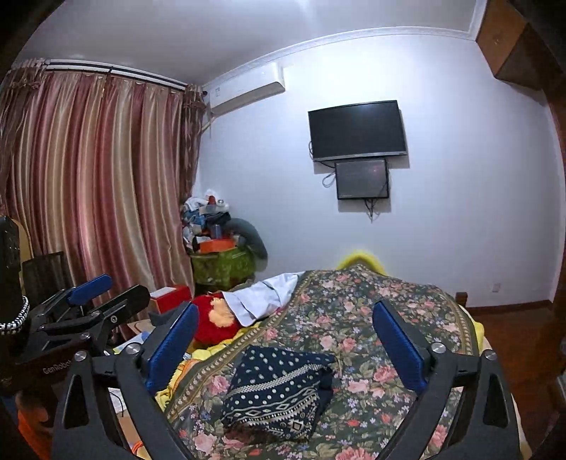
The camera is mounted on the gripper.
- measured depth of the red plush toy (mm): 740
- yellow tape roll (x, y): Not in frame.
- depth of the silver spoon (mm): Silver spoon not found.
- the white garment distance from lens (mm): 917
